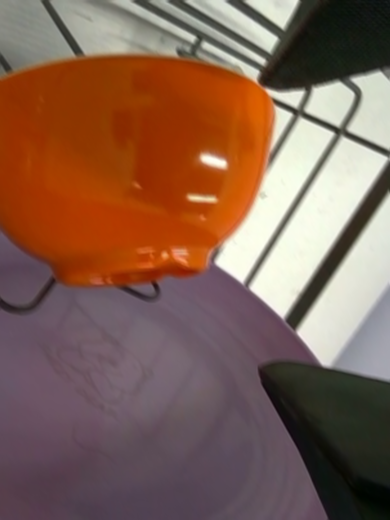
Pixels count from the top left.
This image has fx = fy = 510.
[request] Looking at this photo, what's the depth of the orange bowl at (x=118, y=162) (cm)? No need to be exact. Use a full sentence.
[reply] Relative to the camera, the orange bowl at (x=118, y=162) sits at a depth of 15 cm.
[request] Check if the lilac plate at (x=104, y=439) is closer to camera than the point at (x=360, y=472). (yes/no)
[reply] no
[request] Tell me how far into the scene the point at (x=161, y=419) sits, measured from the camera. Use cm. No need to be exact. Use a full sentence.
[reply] The range from the camera to the point at (x=161, y=419) is 19 cm.
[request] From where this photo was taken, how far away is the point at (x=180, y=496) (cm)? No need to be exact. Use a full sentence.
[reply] Judging by eye, the point at (x=180, y=496) is 15 cm from the camera.
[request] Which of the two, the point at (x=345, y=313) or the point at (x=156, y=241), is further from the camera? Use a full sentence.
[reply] Of the point at (x=345, y=313) and the point at (x=156, y=241), the one with the larger depth is the point at (x=345, y=313).
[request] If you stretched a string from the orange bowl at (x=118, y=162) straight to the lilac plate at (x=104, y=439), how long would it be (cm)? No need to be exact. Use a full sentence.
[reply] The Euclidean distance from the orange bowl at (x=118, y=162) to the lilac plate at (x=104, y=439) measures 9 cm.
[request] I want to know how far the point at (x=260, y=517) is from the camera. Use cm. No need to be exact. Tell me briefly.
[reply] The point at (x=260, y=517) sits 15 cm from the camera.
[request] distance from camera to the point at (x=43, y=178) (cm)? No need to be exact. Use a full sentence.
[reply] From where the picture was taken, the point at (x=43, y=178) is about 15 cm away.
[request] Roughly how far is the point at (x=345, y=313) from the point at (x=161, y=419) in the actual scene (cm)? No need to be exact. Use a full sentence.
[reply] Measured in 3D, the distance from the point at (x=345, y=313) to the point at (x=161, y=419) is 63 cm.
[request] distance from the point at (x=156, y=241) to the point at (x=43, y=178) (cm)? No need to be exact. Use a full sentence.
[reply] In the real scene, the point at (x=156, y=241) and the point at (x=43, y=178) are separated by 4 cm, point to point.
